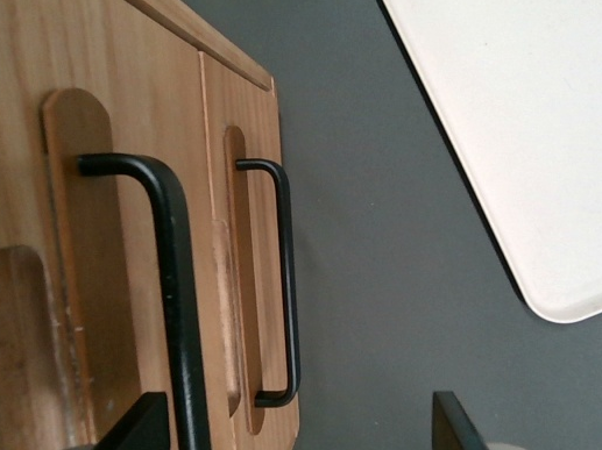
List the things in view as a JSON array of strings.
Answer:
["wooden cabinet", "black handles", "white flat object with a rounded corner", "dark grey surface", "gripper fingers"]
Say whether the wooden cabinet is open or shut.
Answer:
It looks shut.
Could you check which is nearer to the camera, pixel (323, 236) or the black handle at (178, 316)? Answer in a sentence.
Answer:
The black handle at (178, 316) is nearer the lens.
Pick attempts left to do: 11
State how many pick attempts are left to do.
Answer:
There are 11 pick attempts left to do.
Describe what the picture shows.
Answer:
A wooden cabinet with black bar handles sits on a dark grey surface, with part of a white, round-cornered flat object nearby and gripper tips at the bottom edge.
